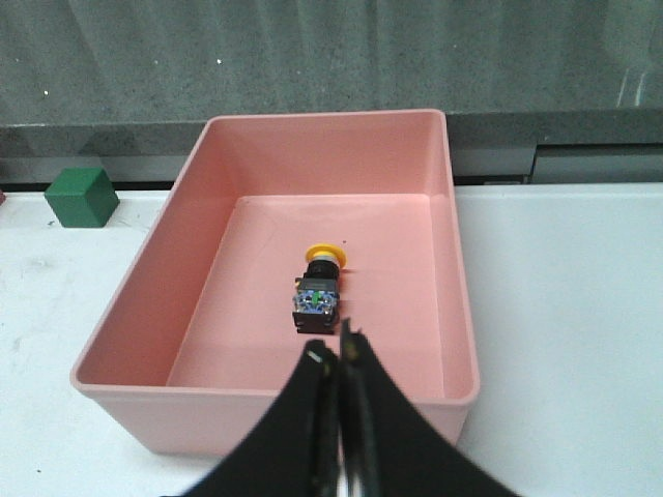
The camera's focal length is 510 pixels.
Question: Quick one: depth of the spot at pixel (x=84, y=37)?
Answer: Approx. 74.8 cm.

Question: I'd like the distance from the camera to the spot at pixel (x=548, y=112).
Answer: Approx. 49.9 cm.

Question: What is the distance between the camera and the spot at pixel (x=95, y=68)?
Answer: Approx. 66.5 cm.

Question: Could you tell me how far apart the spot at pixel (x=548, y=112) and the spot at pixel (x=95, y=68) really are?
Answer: Approx. 54.9 cm.

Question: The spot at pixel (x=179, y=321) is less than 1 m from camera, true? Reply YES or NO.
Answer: YES.

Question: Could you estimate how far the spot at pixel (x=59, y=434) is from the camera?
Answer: Approx. 39.7 cm.

